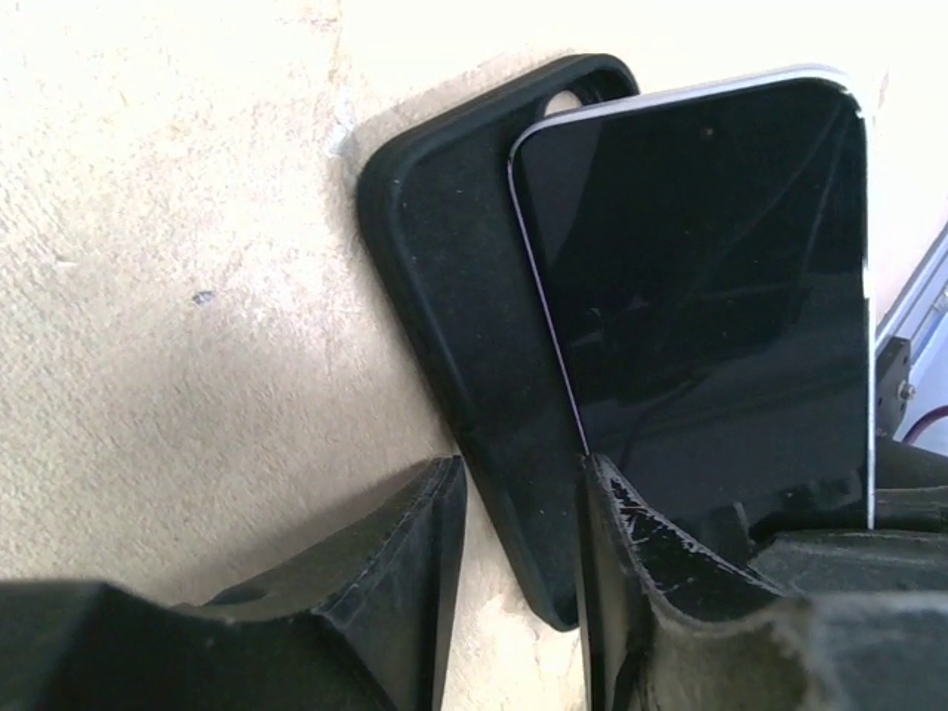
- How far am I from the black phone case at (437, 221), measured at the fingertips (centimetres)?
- around 5.9 cm
